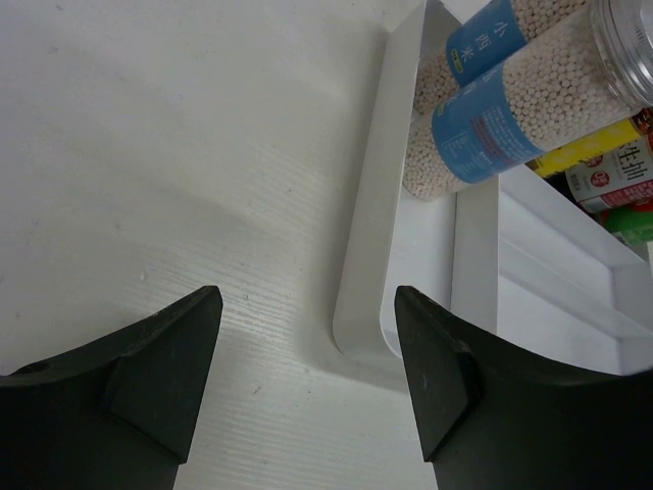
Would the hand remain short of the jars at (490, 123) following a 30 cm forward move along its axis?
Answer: no
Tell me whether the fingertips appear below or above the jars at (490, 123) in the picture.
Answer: below
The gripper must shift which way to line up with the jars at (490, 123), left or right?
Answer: right
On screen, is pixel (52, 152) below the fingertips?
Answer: no
